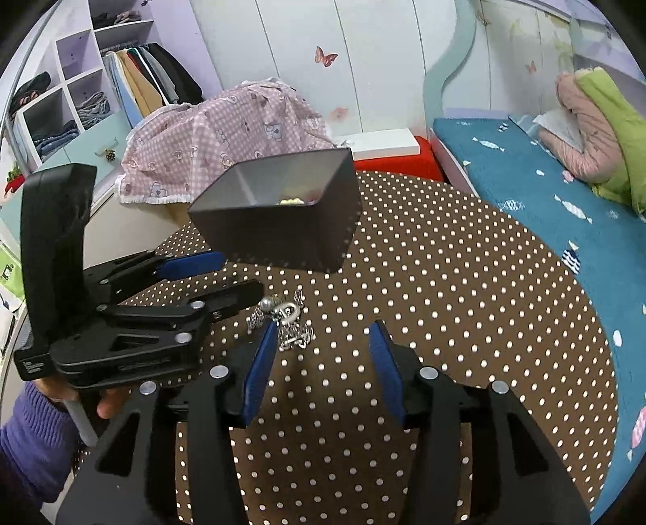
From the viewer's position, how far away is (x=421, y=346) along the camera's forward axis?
0.143m

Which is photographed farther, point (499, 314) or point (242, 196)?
point (242, 196)

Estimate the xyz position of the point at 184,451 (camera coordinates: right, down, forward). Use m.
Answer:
(-0.100, 0.136, 0.120)

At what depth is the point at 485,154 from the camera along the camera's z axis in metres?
0.800

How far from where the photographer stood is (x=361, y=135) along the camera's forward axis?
1.265 meters

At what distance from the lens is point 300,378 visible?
5.87 inches

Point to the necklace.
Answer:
[285,319]

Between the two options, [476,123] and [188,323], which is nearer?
[188,323]

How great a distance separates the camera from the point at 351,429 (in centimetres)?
11.9

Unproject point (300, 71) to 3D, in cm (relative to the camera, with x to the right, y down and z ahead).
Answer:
(-12.0, -104.0, 106.1)

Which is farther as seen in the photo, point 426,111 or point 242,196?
point 426,111

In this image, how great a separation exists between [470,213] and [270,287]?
204 mm

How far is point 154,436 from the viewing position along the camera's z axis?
0.142 ft

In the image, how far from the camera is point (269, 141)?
0.968 m

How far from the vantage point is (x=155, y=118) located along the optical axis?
80.9 centimetres

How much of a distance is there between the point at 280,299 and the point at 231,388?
12.9 centimetres

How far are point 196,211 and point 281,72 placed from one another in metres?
1.330

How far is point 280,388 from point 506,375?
0.145 metres
